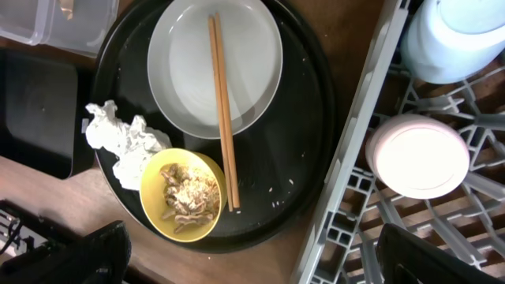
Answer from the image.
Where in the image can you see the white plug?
I'd need a view that shows the white plug, and this one doesn't.

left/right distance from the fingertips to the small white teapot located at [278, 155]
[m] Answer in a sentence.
There isn't a small white teapot in this view.

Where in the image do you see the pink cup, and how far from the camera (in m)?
[417, 155], 0.179 meters

